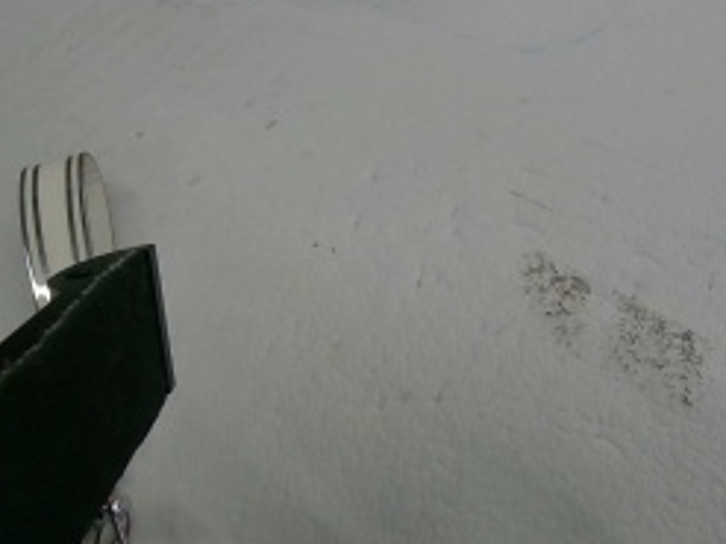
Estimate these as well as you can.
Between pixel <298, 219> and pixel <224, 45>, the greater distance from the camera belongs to pixel <224, 45>.
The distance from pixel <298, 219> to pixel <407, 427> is 0.071 m.
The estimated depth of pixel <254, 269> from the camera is 0.180 m.
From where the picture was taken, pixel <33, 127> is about 0.221 m away.
